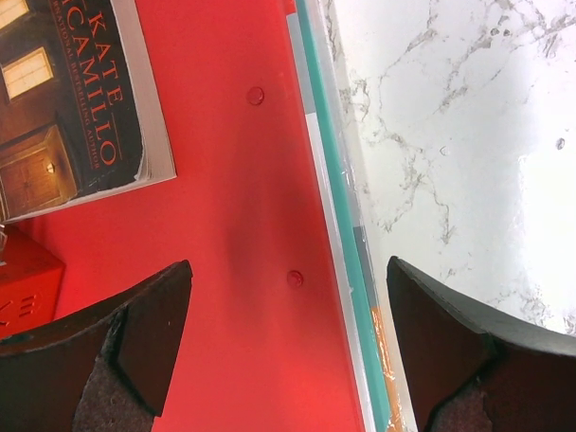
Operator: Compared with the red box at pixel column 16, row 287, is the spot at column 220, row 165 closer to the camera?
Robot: Yes
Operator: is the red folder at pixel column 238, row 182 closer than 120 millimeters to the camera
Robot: No
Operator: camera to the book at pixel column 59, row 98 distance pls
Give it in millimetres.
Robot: 200
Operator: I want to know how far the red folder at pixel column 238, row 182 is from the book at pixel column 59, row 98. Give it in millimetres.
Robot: 111
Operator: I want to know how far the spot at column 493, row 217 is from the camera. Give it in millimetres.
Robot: 194
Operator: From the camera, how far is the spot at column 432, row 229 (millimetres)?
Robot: 202
